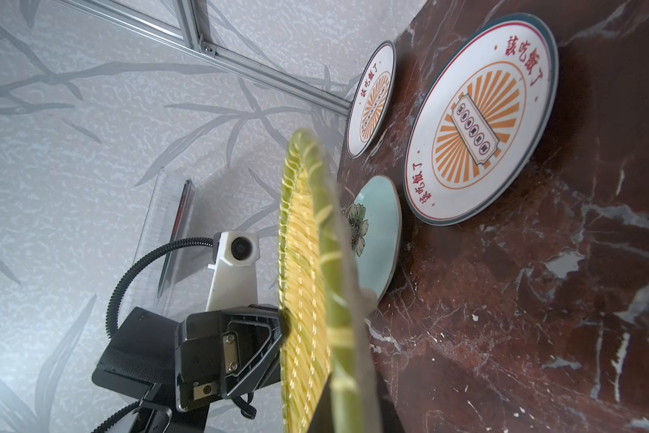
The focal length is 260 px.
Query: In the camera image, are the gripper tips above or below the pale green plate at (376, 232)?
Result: below
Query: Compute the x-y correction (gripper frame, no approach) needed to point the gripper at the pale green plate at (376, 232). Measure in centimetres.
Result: 3.3 cm right, 8.9 cm down
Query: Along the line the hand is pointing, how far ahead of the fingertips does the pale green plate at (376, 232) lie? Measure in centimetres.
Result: roughly 29.7 cm
